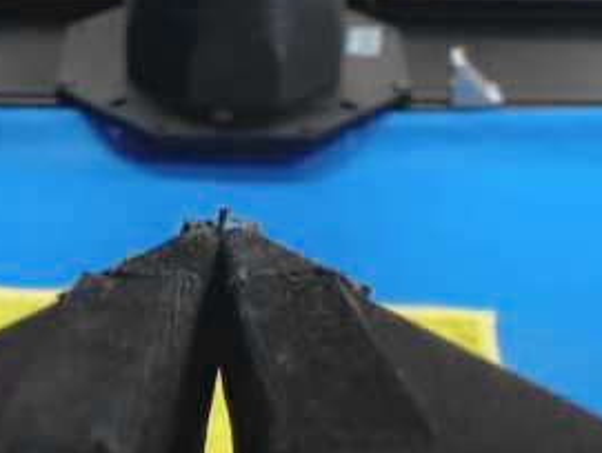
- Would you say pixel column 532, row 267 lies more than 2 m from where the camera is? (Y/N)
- N.
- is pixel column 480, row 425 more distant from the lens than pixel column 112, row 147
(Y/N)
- N.
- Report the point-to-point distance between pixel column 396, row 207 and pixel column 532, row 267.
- Around 0.081 m.
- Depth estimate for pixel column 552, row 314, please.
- Around 0.658 m.
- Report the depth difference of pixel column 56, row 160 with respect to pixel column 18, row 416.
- Around 0.674 m.
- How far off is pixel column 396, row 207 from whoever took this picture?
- Around 0.734 m.
